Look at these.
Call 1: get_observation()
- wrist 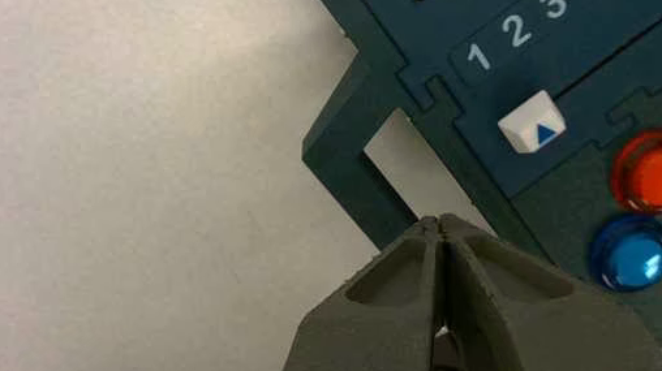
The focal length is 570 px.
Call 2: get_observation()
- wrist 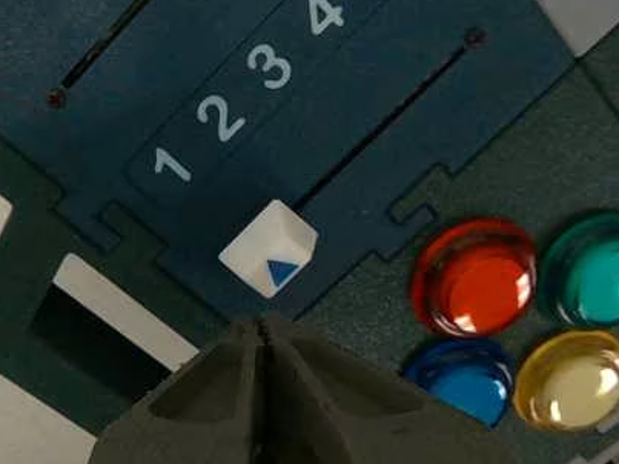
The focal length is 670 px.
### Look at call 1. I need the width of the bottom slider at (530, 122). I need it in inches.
about 0.8 inches

